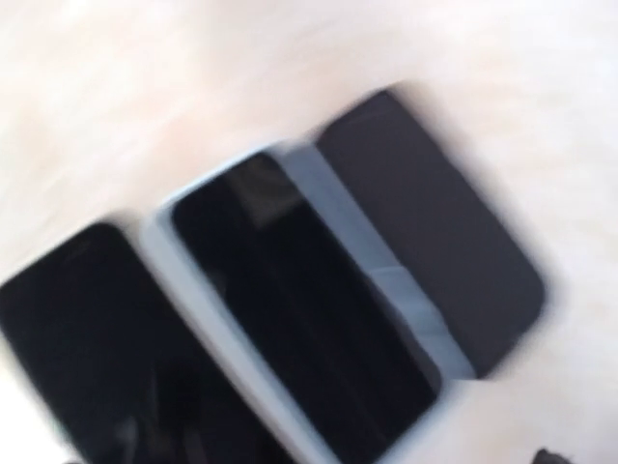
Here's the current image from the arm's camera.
Determine whether the surface at (444,197) is positioned at a distance of less than 0.2 m from the camera. (yes/no)
=> No
Judging from the image, how far is the surface at (444,197) from the surface at (293,233)? No need to be exact. Tell me briefly.
=> About 0.09 m.
Tell me the distance from the viewpoint to the surface at (442,241). No need to be exact. Tell me briefly.
=> I'd say 0.24 m.
Distance, the surface at (265,155) to the surface at (357,173)? No need to be exact. Tell me briefly.
=> I'd say 0.05 m.
What's the distance from my viewpoint to the surface at (133,41)? No need to be exact. Tell me briefly.
=> It's about 0.23 m away.
